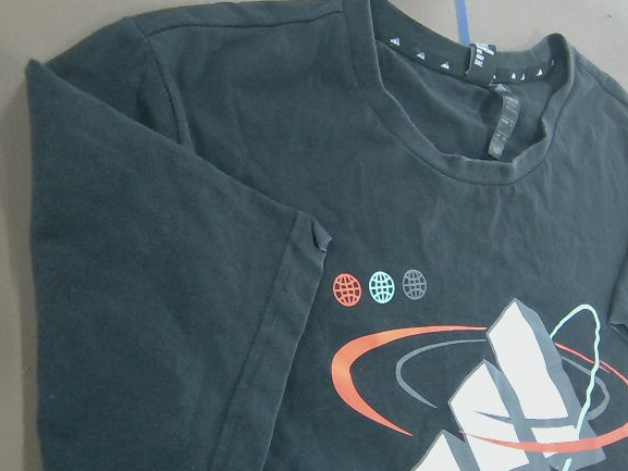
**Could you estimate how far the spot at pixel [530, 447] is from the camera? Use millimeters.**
around 320 mm

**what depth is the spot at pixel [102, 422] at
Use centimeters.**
around 20.8 cm

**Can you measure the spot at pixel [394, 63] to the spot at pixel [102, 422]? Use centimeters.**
around 25.4 cm

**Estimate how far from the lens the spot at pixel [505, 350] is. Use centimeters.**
around 32.3 cm

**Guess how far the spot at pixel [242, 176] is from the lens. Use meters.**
around 0.260 m

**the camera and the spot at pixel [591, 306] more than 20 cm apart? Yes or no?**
yes

